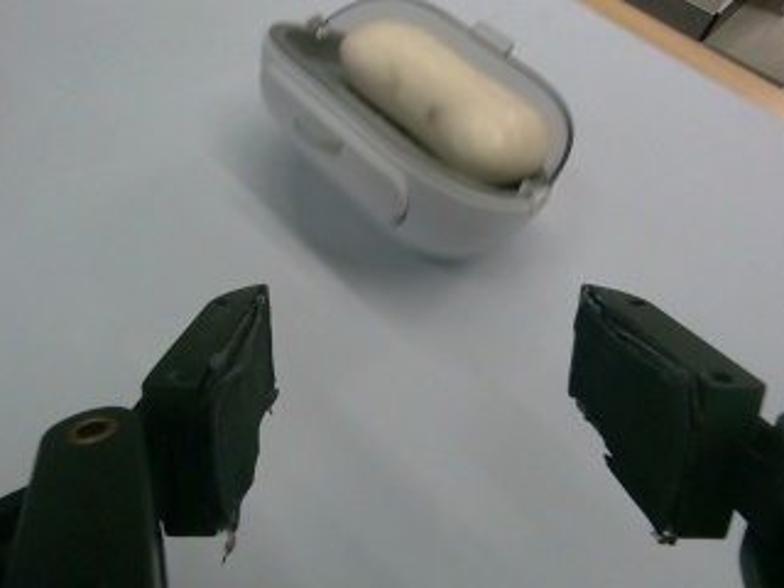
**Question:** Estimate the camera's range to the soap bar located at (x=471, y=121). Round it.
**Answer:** 18 cm.

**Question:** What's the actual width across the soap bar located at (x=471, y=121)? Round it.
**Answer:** 3 cm.

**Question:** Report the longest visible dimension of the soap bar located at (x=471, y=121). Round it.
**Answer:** 9 cm.

